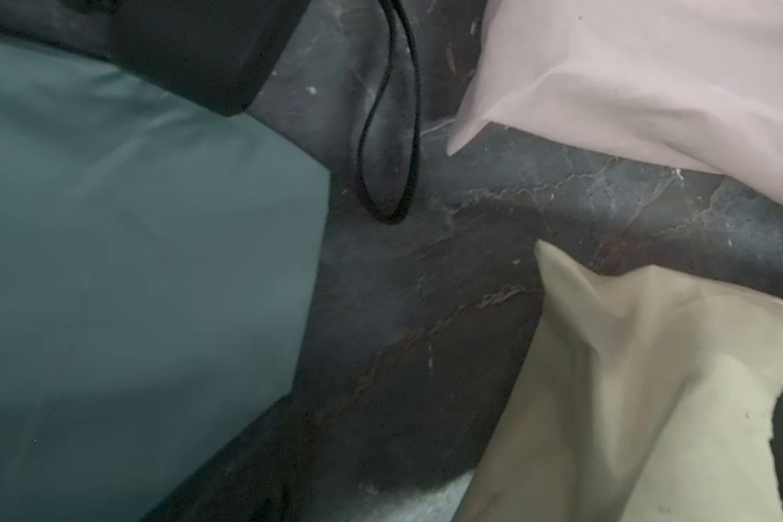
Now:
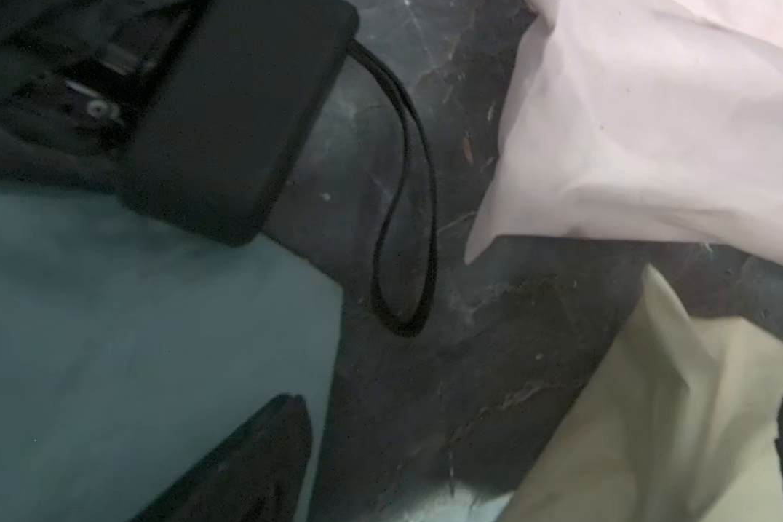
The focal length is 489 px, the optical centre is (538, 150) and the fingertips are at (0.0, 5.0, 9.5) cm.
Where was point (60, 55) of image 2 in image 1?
out of view
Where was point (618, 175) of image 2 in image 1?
[595, 64]
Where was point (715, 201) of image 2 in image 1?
[685, 101]
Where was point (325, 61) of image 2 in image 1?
out of view
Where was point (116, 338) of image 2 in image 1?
[108, 186]
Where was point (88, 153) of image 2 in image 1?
[79, 8]
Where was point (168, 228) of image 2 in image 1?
[157, 92]
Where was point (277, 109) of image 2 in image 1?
out of view
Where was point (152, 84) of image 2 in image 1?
out of view
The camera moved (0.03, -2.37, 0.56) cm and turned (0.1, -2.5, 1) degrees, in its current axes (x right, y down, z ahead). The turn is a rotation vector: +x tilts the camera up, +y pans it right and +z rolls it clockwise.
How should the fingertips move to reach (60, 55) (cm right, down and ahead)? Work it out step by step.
In image 1: out of view, so can't triangulate
Estimated depth: about 8.0 cm
Right of the camera = (x - centre x) * depth / focal length = (60 - 538) * 8.0 / 489 = -7.8 cm
Down from the camera = (y - centre y) * depth / focal length = (55 - 150) * 8.0 / 489 = -1.6 cm
From the fingertips = (right, down, depth) - fingertips = (-7.8, -1.6, 8.0) - (0.0, 5.0, 9.5) = (-7.8, -6.6, -1.5) cm
Is that point where the fingertips would close? no
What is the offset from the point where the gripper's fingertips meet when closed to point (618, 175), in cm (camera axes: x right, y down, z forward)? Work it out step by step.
In image 1: (595, 64)
Lens distortion: small
Without the rotation = (595, 64) rotated by (-0.1, 2.5, -1) degrees = (615, 63)
Disparity in y = 63 - 175 = -112 px
Pixels from centre = 63 - 150 = -87 px
Depth = (focal length * move down - pixels from centre * move ahead) / disparity = (489 * (-2.37) - (-87) * 0.56) / (-112) = (-1158.93 - (-48.72)) / (-112) = -1110.21 / (-112) = 9.9 cm
Right of the camera = (x - centre x) * depth / focal length = (618 - 538) * 9.9 / 489 = 1.6 cm
Down from the camera = (y - centre y) * depth / focal length = (175 - 150) * 9.9 / 489 = 0.5 cm
From the fingertips = (right, down, depth) - fingertips = (1.6, 0.5, 9.9) - (0.0, 5.0, 9.5) = (1.6, -4.5, 0.4) cm
Is that point where the fingertips would close? no
